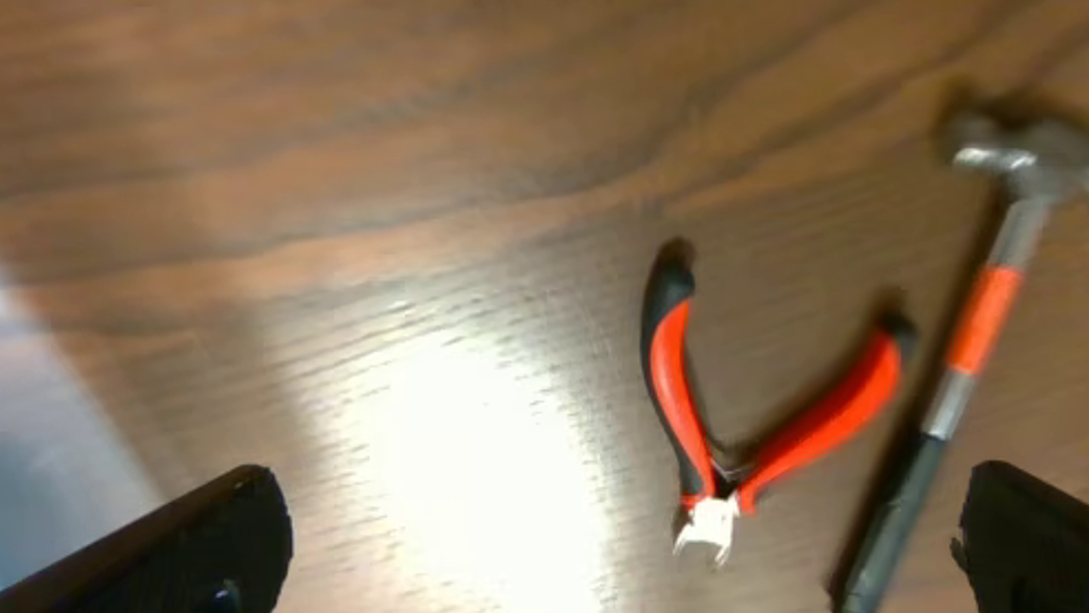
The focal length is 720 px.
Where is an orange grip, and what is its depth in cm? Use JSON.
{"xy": [999, 284], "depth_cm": 21.5}
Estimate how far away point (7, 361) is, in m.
0.203
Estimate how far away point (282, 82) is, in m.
0.187
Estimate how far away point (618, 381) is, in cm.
22.5
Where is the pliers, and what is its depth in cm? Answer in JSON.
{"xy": [718, 499], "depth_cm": 23.3}
